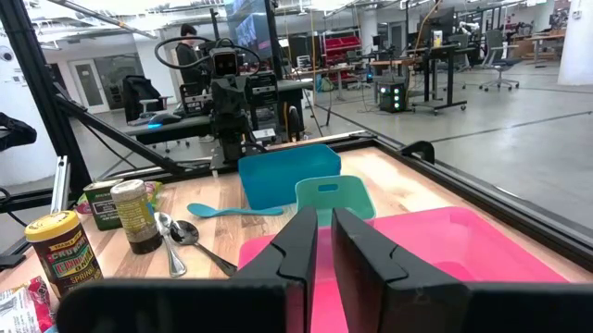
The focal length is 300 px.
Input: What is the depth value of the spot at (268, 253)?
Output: 0.07 metres.
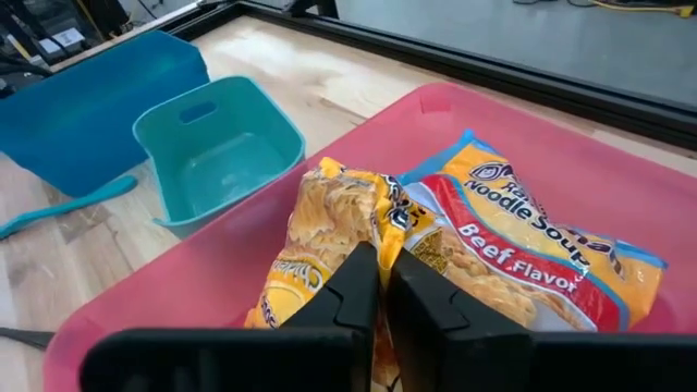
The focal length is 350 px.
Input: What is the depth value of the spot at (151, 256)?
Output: 0.27 metres.
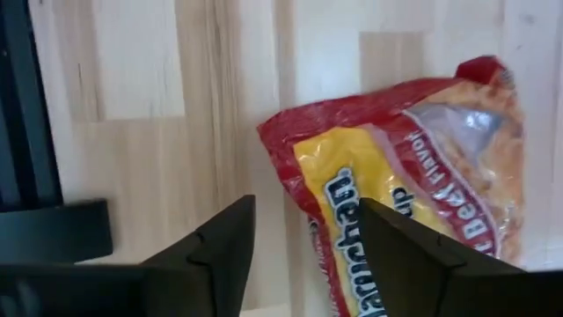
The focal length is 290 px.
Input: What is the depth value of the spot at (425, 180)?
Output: 0.11 metres.
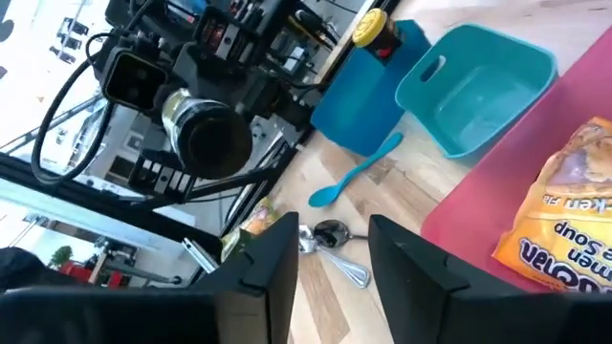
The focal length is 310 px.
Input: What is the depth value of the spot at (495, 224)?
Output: 0.24 metres.
